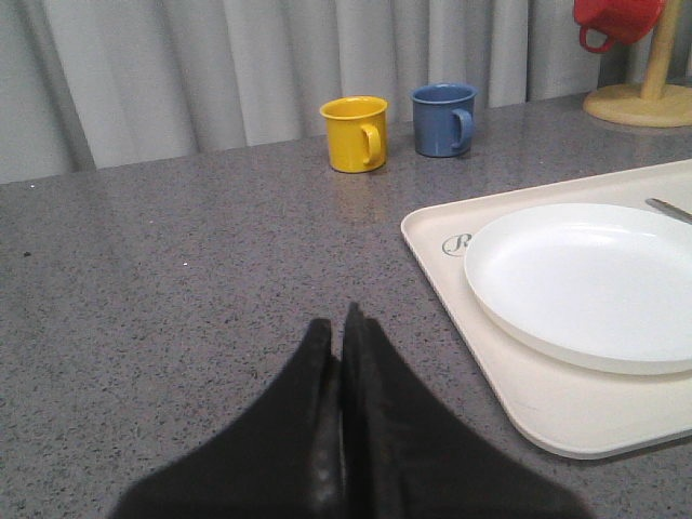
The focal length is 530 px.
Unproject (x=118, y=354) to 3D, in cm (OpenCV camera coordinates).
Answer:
(-15.9, 8.2, 37.1)

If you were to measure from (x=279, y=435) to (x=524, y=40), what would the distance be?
764 mm

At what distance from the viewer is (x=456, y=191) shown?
1.779 feet

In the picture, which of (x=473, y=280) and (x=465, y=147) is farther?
(x=465, y=147)

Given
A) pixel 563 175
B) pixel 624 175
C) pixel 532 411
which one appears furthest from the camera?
pixel 563 175

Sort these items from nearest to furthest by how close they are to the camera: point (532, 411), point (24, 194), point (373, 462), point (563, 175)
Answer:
point (373, 462) → point (532, 411) → point (563, 175) → point (24, 194)

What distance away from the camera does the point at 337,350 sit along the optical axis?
0.357m

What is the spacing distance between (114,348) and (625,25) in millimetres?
618

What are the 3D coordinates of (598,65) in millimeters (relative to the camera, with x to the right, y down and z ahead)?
(359, -243, 763)

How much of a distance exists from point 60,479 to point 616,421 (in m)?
0.299

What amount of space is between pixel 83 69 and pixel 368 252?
1.431 feet

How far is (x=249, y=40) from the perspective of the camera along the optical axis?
65.9cm

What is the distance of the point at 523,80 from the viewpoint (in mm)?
760

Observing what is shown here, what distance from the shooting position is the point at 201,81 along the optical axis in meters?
0.689

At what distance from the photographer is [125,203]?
59.5 cm

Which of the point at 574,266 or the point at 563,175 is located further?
the point at 563,175

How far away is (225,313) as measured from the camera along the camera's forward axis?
39.9cm

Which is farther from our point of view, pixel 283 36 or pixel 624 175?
pixel 283 36

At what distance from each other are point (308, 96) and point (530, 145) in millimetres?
296

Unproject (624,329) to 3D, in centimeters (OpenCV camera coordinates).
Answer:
(17.7, 6.0, 34.1)

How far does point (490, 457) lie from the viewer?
67 mm

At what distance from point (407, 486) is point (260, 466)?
1.8 cm

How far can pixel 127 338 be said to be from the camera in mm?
385
